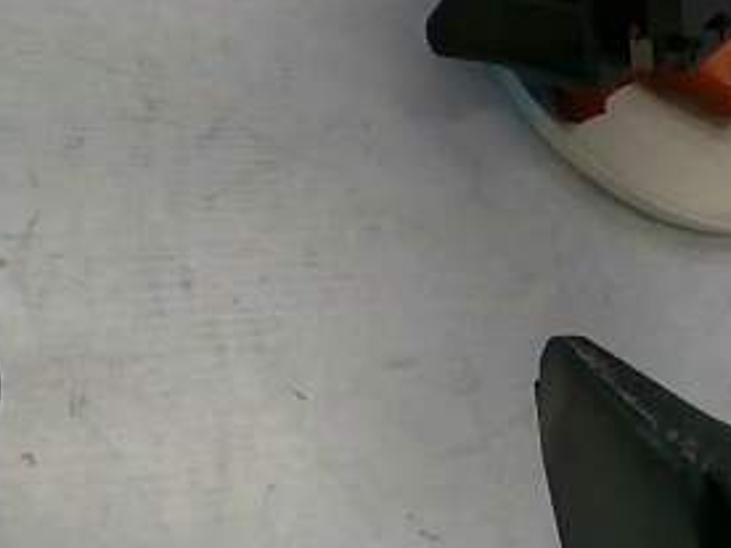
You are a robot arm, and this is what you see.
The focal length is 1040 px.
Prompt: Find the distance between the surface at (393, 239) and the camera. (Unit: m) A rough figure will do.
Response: about 0.35 m

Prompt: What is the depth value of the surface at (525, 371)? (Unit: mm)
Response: about 350 mm

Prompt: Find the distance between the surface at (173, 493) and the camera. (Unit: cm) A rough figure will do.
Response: about 29 cm

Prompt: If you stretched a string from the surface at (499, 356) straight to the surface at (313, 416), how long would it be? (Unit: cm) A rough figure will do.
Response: about 7 cm

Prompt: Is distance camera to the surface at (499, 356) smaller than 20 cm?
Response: no

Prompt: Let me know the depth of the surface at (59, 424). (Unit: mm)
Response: about 280 mm

